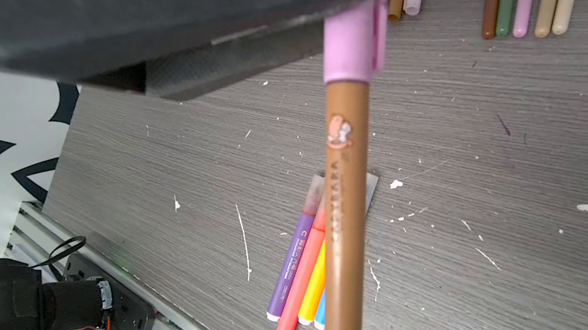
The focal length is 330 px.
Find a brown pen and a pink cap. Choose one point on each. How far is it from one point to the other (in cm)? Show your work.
Brown pen: pixel (346, 212), depth: about 8.6 cm
Pink cap: pixel (353, 46), depth: about 8.3 cm
Difference across the image: about 3.9 cm
Depth difference = 8.6 - 8.3 = 0.3 cm
Total distance = sqrt(difference across the image^2 + depth difference^2) = sqrt(3.9^2 + 0.3^2) = 3.9 cm
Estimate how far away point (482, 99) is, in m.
0.268
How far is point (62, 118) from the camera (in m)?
0.612
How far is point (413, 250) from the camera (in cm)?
27.3
